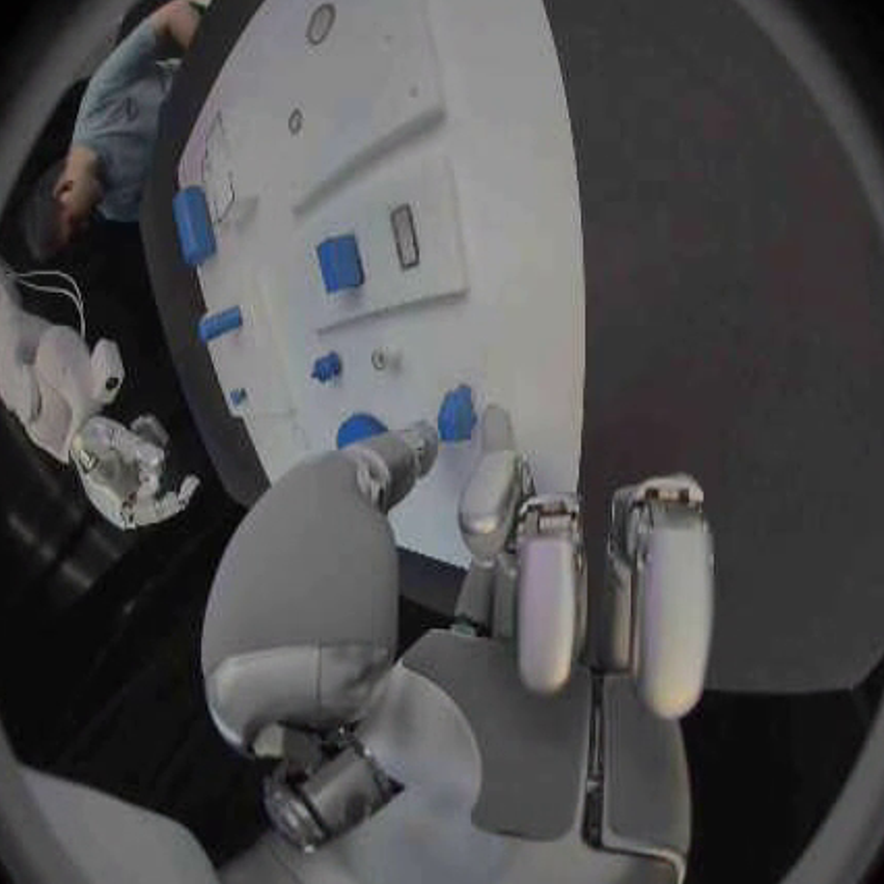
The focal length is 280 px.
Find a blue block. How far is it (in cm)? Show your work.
Position in the image: (339, 258)
Edges: (334, 237), (346, 288)
Span in pixels = sqrt((346 - 334)^2 + (288 - 237)^2) = 52 px
Real span: about 2.3 cm
Distance from the camera = focal length * real span / span in pixels = 280 * 2.3 / 52 = 12.4 cm
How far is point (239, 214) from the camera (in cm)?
15.0
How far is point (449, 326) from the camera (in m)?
0.133
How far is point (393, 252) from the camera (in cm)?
12.0
